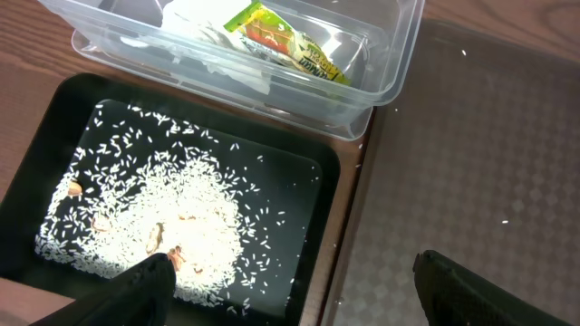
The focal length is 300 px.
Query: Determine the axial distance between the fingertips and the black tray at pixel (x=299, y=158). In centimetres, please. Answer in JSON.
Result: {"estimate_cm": 20.9}
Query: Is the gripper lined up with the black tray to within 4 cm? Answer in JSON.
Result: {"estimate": false}
